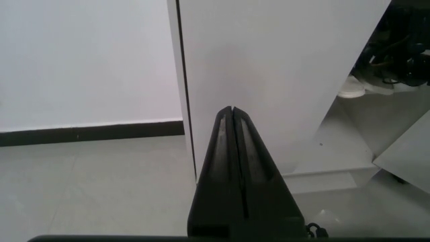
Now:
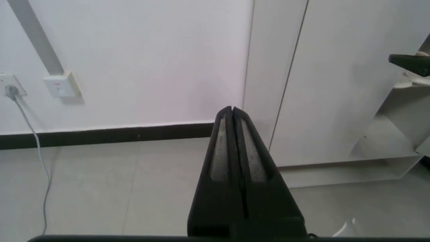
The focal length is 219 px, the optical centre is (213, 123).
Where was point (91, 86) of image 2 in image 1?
[3, 82]
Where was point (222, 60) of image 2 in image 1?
[154, 51]
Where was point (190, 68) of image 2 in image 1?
[117, 61]
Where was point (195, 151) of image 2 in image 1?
[140, 154]
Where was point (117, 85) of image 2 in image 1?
[34, 80]
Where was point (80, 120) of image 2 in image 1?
[6, 119]
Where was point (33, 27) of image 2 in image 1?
out of view
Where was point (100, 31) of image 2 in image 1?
out of view
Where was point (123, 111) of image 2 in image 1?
[52, 110]
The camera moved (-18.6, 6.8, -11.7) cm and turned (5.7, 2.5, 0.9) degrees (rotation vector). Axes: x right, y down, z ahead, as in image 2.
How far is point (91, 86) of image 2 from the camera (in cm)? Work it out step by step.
Match in image 1: (3, 82)
Lens distortion: small
With the camera's turn undone = (3, 82) rotated by (-5.7, -2.5, -0.9) degrees = (-14, 106)
Disparity in x = -14 - 91 = -105 px
Pixels from centre = -14 - 213 = -227 px
Depth = (focal length × move right - pixels from centre × move ahead) / disparity = (219 × (-18.6) - (-227) × (-11.7)) / (-105) = (-4073.4 - 2655.9) / (-105) = -6729.3 / (-105) = 64.1 cm
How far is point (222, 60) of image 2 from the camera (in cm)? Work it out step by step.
Match in image 1: (154, 51)
Lens distortion: small
With the camera's turn undone = (154, 51) rotated by (-5.7, -2.5, -0.9) degrees = (144, 75)
Disparity in x = 144 - 222 = -78 px
Pixels from centre = 144 - 213 = -69 px
Depth = (focal length × move right - pixels from centre × move ahead) / disparity = (219 × (-18.6) - (-69) × (-11.7)) / (-78) = (-4073.4 - 807.3) / (-78) = -4880.7 / (-78) = 62.6 cm
